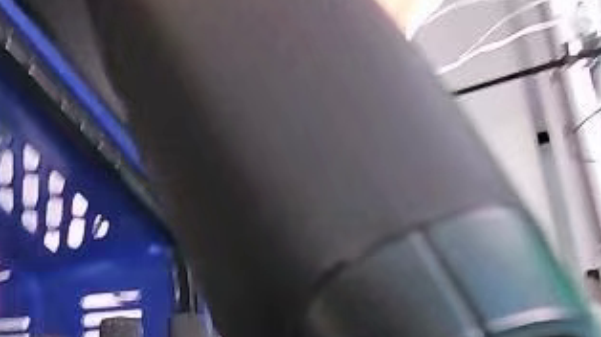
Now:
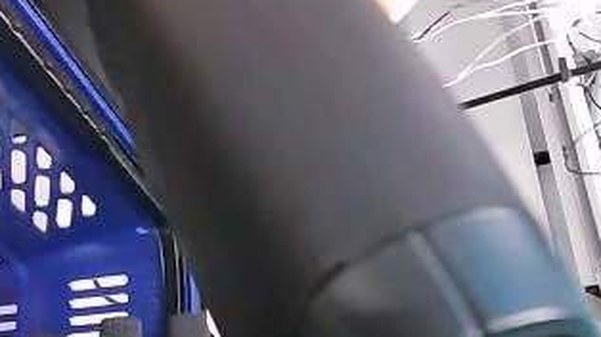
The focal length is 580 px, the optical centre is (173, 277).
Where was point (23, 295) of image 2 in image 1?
[36, 309]
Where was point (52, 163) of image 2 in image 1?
[65, 187]
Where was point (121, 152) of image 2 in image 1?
[134, 177]
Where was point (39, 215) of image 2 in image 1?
[51, 235]
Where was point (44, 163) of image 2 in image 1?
[57, 187]
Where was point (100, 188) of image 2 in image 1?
[114, 210]
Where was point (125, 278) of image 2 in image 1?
[139, 293]
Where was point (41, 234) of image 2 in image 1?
[53, 252]
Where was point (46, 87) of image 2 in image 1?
[59, 116]
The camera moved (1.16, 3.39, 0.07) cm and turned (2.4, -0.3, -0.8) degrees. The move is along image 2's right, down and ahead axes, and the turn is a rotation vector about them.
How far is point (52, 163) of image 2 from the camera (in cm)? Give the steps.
In image 1: (65, 187)
Lens distortion: small
Without the rotation = (65, 187) rotated by (-2.4, 0.3, 0.8) degrees = (70, 210)
Disparity in y = 210 - 163 = 47 px
Pixels from centre = 210 - 277 = -67 px
Depth = (focal length * move down - pixels from centre * move ahead) / disparity = (580 * 3.39 - (-67) * 0.07) / 47 = (1966.2 - (-4.69)) / 47 = 1970.89 / 47 = 41.9 cm
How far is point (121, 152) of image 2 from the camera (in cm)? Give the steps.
In image 1: (134, 177)
Lens distortion: small
Without the rotation = (134, 177) rotated by (-2.4, 0.3, 0.8) degrees = (139, 201)
Disparity in y = 201 - 152 = 49 px
Pixels from centre = 201 - 277 = -76 px
Depth = (focal length * move down - pixels from centre * move ahead) / disparity = (580 * 3.39 - (-76) * 0.07) / 49 = (1966.2 - (-5.32)) / 49 = 1971.52 / 49 = 40.2 cm
